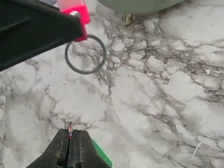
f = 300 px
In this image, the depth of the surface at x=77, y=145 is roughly 4.6 inches.
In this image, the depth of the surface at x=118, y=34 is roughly 22.2 inches.
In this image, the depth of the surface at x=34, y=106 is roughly 20.8 inches.
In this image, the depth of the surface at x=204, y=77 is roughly 16.7 inches.
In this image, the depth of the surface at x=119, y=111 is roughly 17.5 inches.
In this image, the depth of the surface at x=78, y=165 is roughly 3.7 inches.
